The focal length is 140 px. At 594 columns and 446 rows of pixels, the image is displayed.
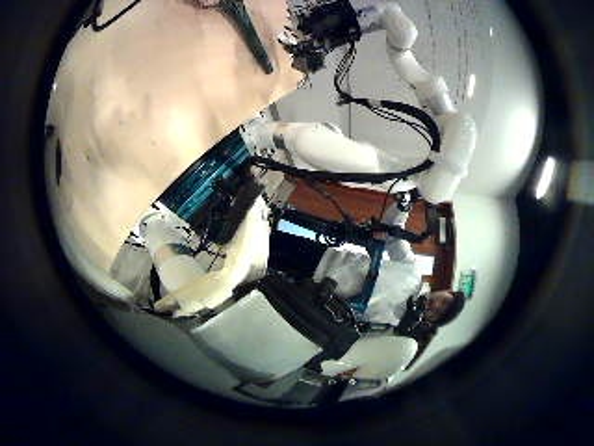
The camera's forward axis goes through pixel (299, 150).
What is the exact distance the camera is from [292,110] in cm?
138.6

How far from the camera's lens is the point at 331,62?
0.95 m

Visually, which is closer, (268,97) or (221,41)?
(221,41)

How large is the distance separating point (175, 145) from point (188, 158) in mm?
46

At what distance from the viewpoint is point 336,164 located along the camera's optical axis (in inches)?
11.49

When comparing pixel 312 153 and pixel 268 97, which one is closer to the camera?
pixel 312 153

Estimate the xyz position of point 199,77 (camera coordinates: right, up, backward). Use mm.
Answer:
(-243, 180, -272)

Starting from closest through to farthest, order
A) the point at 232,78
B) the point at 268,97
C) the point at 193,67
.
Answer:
the point at 193,67, the point at 232,78, the point at 268,97

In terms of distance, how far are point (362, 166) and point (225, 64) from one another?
435mm

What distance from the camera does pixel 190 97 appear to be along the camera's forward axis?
264 millimetres

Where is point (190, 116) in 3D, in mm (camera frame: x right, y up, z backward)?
(-257, 82, -274)

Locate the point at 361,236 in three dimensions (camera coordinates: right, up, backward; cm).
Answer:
(28.9, -40.2, -55.8)

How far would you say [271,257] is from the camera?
64.2 centimetres

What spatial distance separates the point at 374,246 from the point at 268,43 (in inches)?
38.00

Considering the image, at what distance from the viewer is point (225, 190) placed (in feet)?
1.38

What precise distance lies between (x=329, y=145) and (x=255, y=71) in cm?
35.6

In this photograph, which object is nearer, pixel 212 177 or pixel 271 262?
pixel 212 177

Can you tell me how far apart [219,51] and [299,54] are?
220 mm

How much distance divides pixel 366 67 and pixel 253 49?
84.2 cm

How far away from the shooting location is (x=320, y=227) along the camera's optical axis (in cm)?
74.2

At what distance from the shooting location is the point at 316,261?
0.59 meters

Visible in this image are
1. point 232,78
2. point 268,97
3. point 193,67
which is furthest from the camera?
point 268,97

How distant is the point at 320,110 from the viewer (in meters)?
1.25
